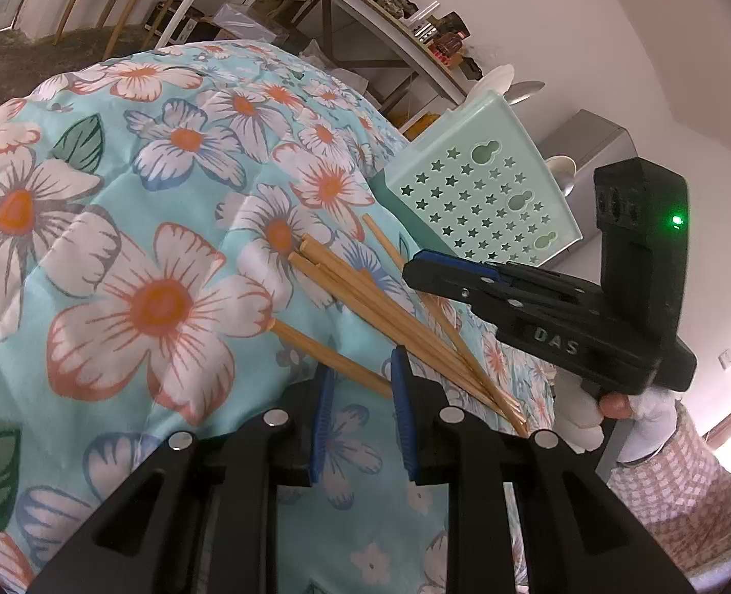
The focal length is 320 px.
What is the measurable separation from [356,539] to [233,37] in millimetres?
1447

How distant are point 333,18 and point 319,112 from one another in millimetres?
2050

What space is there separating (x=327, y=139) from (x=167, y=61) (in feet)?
0.477

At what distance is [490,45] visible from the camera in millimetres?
1564

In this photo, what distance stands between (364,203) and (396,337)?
91mm

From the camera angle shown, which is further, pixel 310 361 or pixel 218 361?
pixel 310 361

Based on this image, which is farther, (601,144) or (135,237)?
(601,144)

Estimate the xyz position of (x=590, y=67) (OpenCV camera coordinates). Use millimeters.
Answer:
(1828, -1797, 1497)

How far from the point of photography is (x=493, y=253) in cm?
29.1

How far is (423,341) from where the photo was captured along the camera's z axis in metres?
0.176

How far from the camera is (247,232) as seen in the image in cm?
12.0

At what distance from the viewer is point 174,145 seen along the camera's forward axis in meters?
0.106

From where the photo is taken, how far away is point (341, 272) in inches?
6.04

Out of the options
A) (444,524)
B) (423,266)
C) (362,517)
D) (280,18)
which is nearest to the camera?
(362,517)

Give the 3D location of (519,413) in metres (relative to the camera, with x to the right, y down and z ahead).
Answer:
(0.141, 0.108, 0.249)

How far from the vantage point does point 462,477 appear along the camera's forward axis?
0.192 ft

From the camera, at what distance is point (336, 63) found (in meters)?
1.525

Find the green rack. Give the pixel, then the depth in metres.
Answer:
(482,196), 0.246 metres
